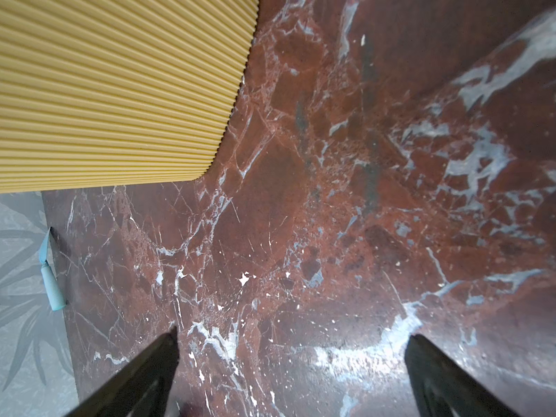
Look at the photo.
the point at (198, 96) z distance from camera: 0.182 metres
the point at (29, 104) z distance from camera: 0.120 metres
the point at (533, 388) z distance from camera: 0.106 metres
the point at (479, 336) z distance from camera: 0.117 metres
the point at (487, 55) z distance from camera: 0.108 metres
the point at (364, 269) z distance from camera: 0.151 metres
